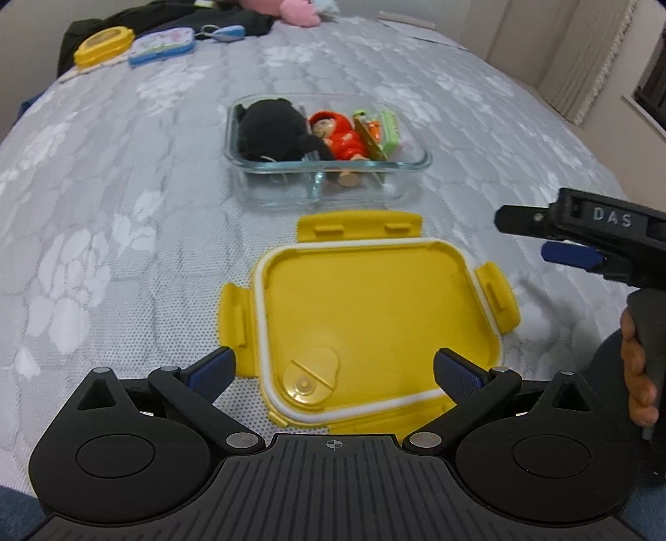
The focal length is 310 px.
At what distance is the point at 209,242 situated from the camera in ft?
0.795

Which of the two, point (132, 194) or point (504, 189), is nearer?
point (132, 194)

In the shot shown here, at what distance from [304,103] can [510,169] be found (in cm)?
31.8

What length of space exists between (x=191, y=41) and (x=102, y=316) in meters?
0.609

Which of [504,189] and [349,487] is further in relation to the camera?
[504,189]

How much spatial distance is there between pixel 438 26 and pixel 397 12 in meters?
0.217

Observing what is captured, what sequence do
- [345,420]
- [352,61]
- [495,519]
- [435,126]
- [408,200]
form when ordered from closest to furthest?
[495,519] < [345,420] < [408,200] < [435,126] < [352,61]

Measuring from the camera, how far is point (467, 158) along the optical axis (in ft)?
1.266

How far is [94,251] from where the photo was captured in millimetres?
215

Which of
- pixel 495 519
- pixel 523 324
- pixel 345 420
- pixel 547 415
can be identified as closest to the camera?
pixel 495 519

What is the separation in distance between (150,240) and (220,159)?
12.3 centimetres

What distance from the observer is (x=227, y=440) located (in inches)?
2.39

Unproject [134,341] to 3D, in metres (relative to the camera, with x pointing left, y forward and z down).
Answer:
(0.141, 0.185, 0.046)

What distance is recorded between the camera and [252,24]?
551 mm

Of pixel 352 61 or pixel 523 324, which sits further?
pixel 352 61

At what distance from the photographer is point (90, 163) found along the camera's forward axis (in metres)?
0.273

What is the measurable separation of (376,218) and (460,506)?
0.241m

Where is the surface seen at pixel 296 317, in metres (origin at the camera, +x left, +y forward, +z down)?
(0.027, 0.217, 0.029)

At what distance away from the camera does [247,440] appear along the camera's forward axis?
0.202 feet

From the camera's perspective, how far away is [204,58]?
1.545 ft

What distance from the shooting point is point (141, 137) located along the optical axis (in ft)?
1.009

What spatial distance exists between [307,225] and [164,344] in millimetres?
145

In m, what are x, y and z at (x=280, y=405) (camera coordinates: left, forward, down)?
(0.033, 0.178, 0.079)
